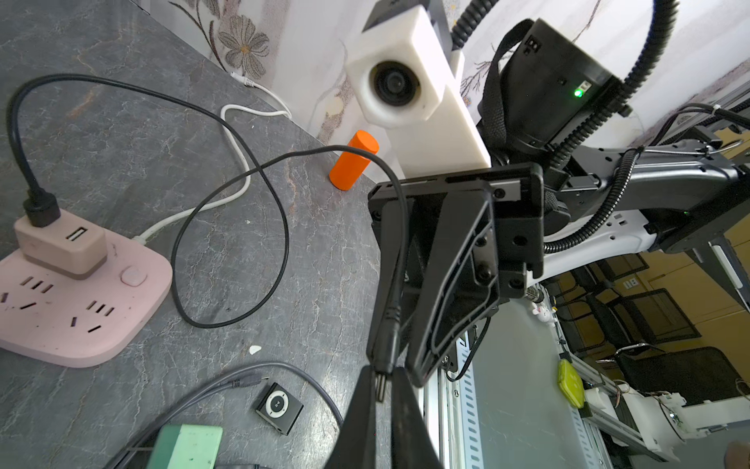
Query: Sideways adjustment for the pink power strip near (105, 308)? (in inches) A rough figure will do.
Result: left 9 in
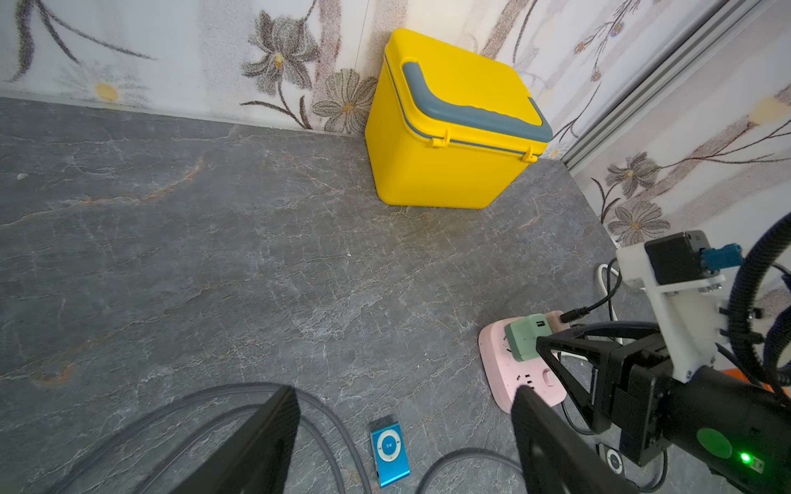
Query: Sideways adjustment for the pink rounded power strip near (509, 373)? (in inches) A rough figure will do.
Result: right 5 in
